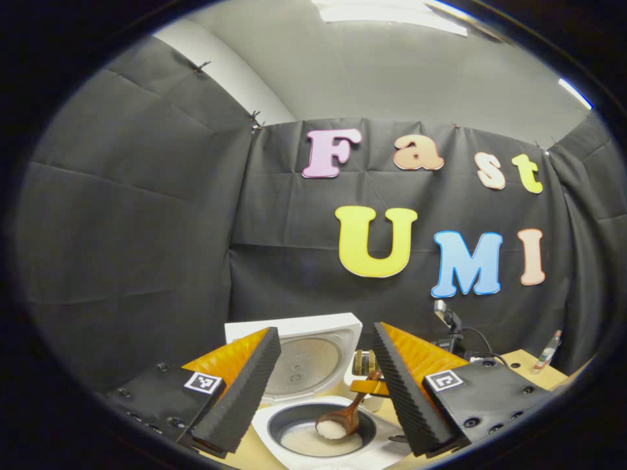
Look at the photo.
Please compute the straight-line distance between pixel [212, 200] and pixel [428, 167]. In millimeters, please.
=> 1062mm.
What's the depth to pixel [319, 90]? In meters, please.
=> 1.897m.
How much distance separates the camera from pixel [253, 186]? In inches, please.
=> 42.0in.
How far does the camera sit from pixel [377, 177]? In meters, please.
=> 0.953m.
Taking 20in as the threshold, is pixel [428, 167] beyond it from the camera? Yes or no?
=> Yes.
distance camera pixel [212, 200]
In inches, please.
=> 34.5in.
